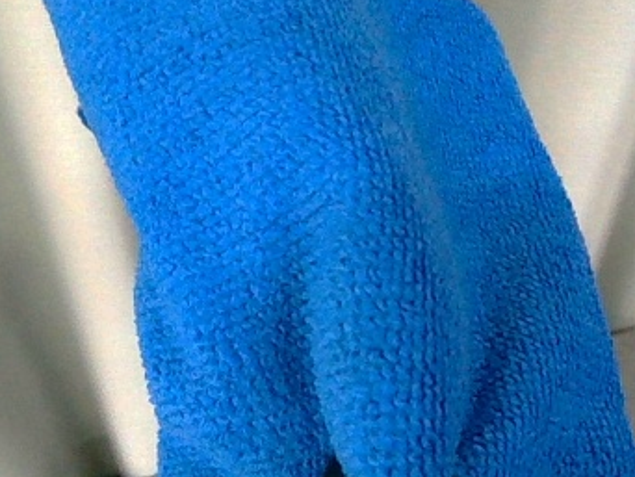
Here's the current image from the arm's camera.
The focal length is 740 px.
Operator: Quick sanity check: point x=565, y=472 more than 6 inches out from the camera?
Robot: No
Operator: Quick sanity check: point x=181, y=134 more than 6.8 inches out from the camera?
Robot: No
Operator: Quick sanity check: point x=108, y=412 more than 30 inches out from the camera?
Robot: No
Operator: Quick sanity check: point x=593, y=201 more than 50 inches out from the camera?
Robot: No
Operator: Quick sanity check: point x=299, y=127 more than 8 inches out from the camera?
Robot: No
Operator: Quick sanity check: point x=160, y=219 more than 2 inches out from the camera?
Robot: Yes
